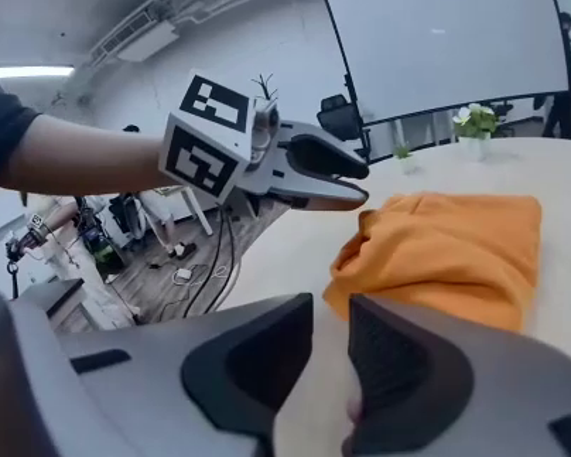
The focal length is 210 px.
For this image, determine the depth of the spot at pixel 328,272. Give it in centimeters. 32.2 centimeters.
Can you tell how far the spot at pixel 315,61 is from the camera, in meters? 2.371 meters.
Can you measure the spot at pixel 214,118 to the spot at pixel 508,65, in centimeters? 127.6 centimeters.
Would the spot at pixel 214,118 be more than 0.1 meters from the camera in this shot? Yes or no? Yes.
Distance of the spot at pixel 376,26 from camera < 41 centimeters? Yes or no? No.
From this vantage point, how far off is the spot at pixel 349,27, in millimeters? 795 millimeters.
